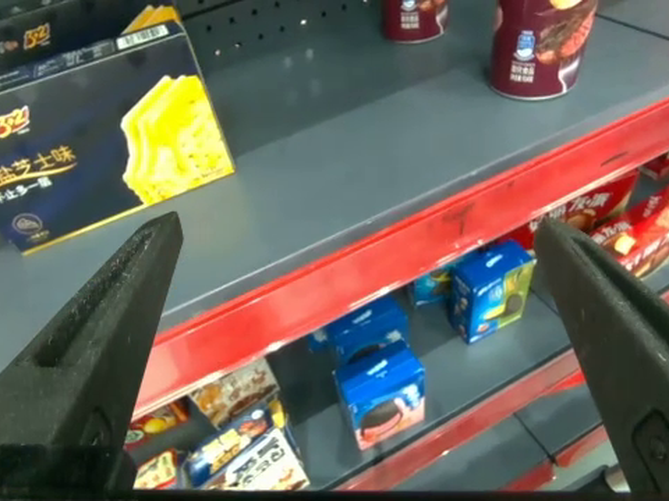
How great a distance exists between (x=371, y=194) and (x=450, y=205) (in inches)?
2.05

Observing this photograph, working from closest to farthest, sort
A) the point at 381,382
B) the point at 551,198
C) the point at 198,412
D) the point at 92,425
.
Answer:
the point at 92,425
the point at 551,198
the point at 381,382
the point at 198,412

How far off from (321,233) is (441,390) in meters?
0.435

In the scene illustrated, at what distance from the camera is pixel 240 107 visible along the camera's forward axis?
41.0cm

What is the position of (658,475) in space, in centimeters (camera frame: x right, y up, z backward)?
(5.7, -4.0, -8.1)

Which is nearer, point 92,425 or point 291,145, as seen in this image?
point 92,425

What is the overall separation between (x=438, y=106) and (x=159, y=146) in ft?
0.712

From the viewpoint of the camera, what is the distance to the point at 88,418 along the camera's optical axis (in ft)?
0.249

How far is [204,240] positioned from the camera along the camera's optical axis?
297 millimetres

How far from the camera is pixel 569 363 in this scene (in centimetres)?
66.9

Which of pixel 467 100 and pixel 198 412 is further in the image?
pixel 198 412

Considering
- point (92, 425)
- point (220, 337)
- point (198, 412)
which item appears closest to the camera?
point (92, 425)

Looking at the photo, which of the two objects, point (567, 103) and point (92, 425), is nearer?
point (92, 425)

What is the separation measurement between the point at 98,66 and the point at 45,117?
0.043 meters

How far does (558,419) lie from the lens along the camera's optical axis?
99.7 centimetres

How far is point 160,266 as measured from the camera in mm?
112

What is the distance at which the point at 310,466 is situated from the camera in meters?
0.581

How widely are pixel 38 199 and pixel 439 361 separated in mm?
547

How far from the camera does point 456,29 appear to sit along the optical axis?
464 millimetres

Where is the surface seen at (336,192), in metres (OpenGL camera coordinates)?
(0.002, 0.039, -0.314)

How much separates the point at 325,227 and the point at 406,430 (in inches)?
16.38

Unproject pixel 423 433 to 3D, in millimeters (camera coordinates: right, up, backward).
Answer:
(117, -242, -602)

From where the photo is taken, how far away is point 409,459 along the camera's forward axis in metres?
0.598
